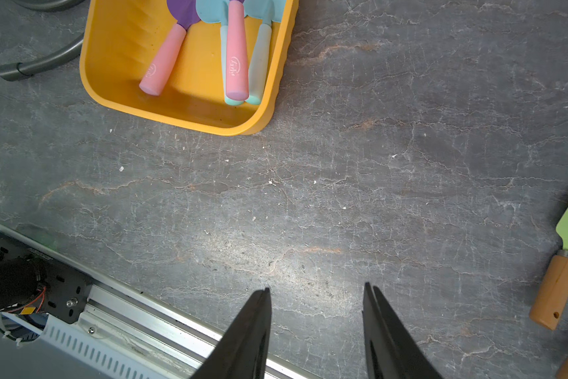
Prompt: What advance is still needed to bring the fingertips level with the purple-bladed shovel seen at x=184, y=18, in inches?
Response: 12.9

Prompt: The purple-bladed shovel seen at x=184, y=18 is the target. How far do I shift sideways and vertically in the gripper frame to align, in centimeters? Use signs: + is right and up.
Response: -19.2, 14.3

